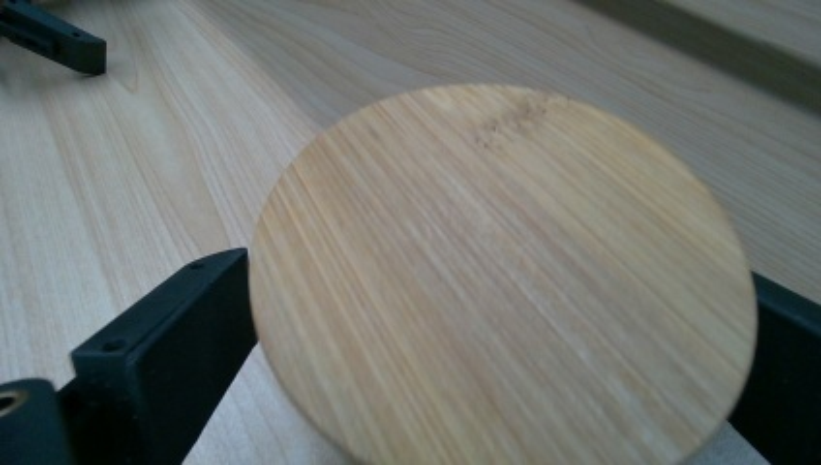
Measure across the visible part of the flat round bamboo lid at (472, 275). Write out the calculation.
Actual span ~ 8.1 cm
Opposite edges: (250, 275), (750, 275)
Span in the image = 750 - 250 = 500 px
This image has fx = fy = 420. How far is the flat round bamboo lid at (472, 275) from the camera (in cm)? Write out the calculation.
Distance = focal length * actual span / span in the image = 420 * 8.1 / 500 = 6.8 cm
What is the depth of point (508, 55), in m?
0.33
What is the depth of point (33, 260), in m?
0.22
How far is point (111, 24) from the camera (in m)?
0.36
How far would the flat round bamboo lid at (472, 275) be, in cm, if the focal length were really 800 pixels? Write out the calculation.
Distance = focal length * actual span / span in the image = 800 * 8.1 / 500 = 13.0 cm
